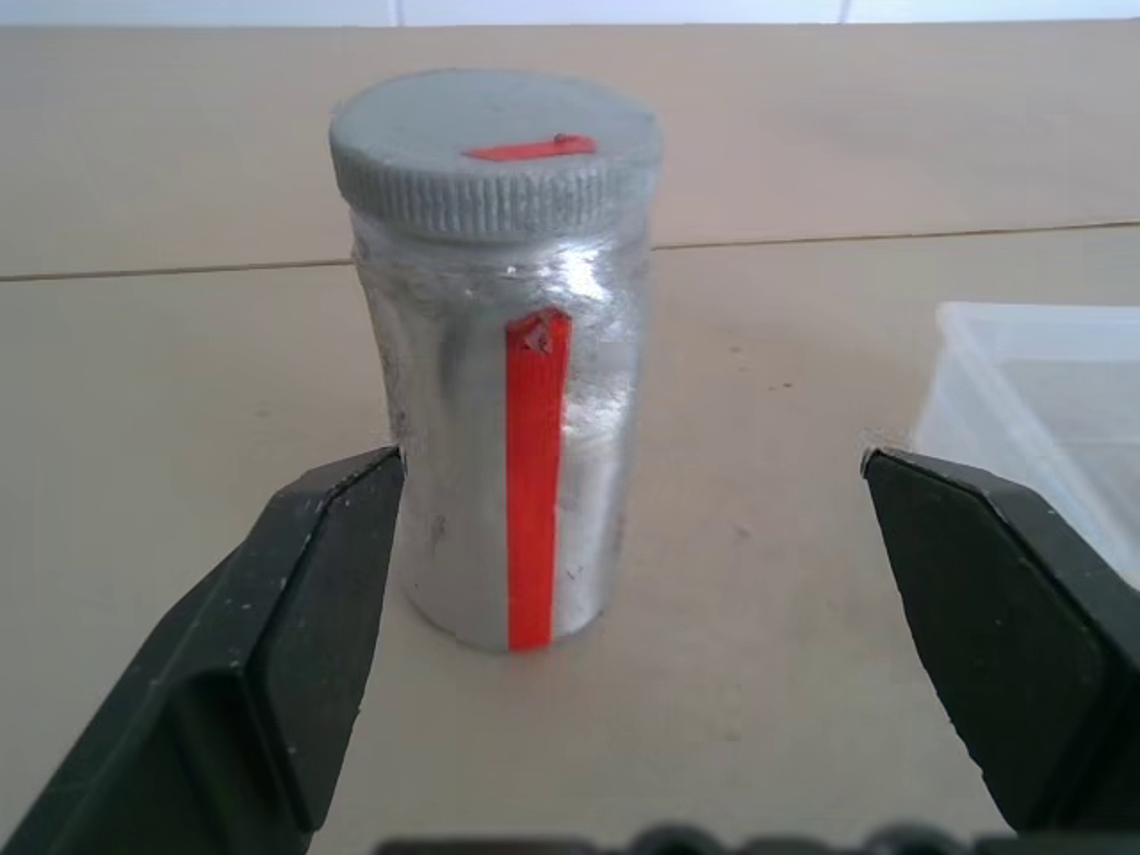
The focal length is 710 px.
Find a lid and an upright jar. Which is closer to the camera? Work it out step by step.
Lid: at (497, 154), depth: about 9.6 cm
Upright jar: at (508, 465), depth: about 12.1 cm
Depths: 9.6 < 12.1
Answer: lid
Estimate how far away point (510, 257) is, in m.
0.098
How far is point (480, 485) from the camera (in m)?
0.124
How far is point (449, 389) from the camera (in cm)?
11.2
